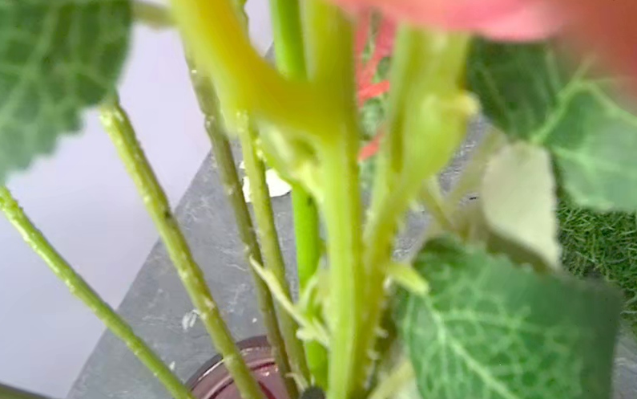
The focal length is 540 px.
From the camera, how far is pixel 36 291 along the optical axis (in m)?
0.67

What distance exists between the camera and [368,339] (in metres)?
0.08

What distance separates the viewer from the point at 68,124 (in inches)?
2.29

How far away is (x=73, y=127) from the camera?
5.9 cm

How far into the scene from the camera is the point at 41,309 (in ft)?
2.23

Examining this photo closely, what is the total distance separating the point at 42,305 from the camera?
67.7cm

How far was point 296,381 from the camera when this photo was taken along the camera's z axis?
157 millimetres
